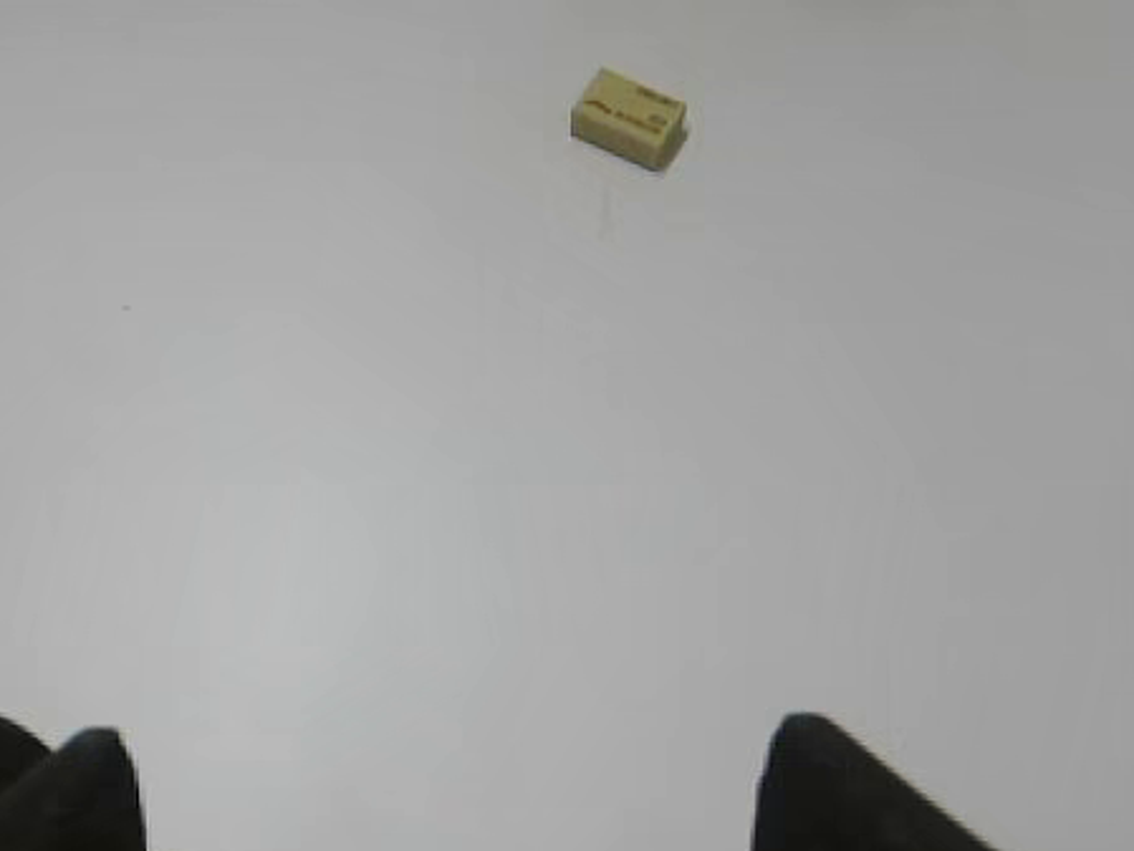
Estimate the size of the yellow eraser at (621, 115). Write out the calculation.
Physical span ≈ 3.5 cm
Edges: (581, 98), (680, 142)
Span in pixels = √((680 - 581)² + (142 - 98)²) = 108 px
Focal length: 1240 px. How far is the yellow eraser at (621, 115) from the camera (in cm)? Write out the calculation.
Distance = focal length × physical span / span in pixels = 1240 × 3.5 / 108 = 40.2 cm
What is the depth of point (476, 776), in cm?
31.7
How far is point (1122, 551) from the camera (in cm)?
34.3
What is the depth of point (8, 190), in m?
0.396
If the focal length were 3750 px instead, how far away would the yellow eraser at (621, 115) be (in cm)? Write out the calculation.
Distance = focal length × physical span / span in pixels = 3750 × 3.5 / 108 = 121.5 cm
